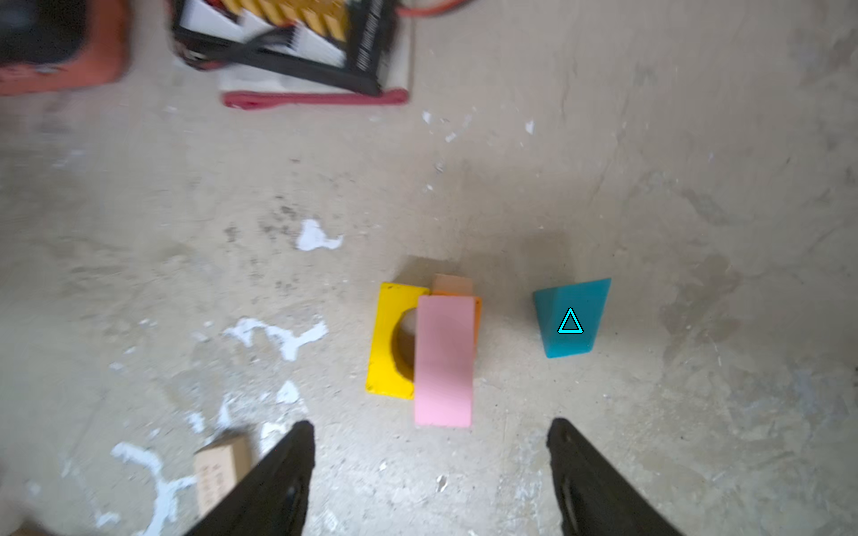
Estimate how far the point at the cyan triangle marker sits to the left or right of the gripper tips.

0.083 m right.

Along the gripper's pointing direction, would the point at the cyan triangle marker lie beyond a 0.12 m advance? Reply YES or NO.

NO.

